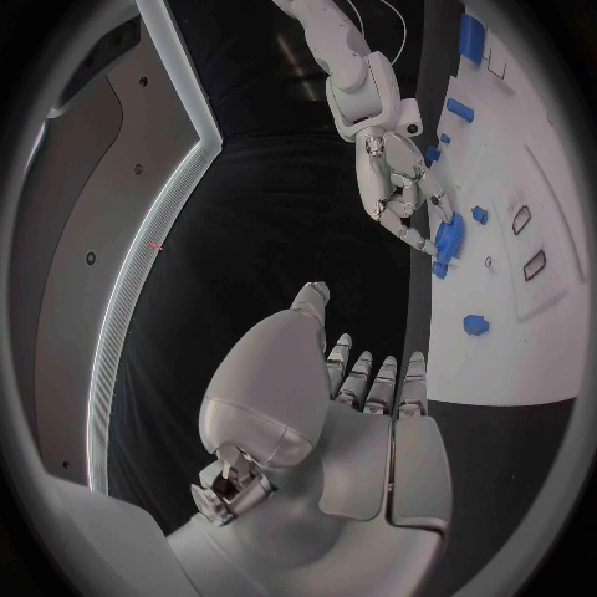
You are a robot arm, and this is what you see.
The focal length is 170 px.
What depth would a depth sensor at the camera report for the spot at pixel x=188, y=197? Tell me briefly.
114.8 cm.
Find the depth of the spot at pixel x=229, y=218. Answer in a sentence.
It's roughly 93.8 cm from the lens.
Quick one: depth of the spot at pixel x=204, y=345? Tell me briefly.
73.0 cm or so.
